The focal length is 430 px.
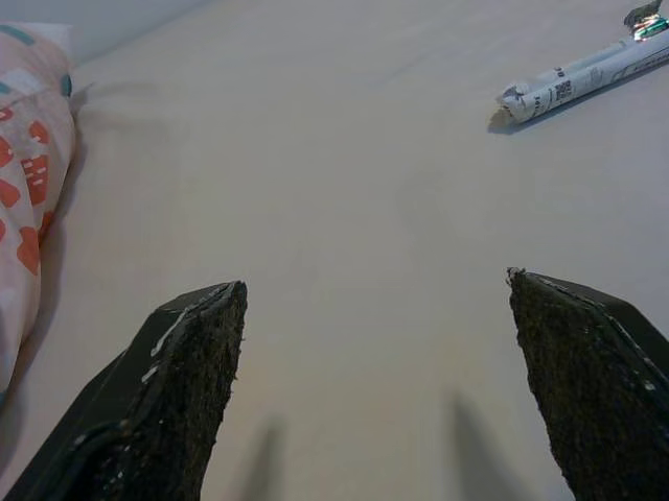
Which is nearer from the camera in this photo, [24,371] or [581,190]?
[581,190]

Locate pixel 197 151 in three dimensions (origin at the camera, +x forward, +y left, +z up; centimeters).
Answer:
(35.4, 11.6, 8.5)

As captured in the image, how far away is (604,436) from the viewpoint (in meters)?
0.069

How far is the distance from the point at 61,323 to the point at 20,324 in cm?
2.3

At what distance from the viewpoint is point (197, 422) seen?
76 mm

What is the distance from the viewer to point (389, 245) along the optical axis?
0.217m

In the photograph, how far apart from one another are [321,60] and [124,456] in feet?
1.329

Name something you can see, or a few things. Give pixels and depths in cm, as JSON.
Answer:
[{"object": "wrapper tube", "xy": [580, 77], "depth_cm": 24.4}]

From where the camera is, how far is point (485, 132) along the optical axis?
25.1 cm

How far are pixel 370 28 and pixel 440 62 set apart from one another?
127 mm

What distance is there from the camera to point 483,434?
0.149 metres

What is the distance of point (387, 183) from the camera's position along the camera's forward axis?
0.817ft

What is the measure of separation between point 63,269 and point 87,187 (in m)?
0.105

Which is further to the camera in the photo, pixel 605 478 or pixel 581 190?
pixel 581 190

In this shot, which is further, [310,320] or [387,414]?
[310,320]

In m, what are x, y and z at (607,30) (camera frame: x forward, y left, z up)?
(0.277, -0.176, 0.147)

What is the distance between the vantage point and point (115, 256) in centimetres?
29.3

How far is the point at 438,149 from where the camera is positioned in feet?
0.834
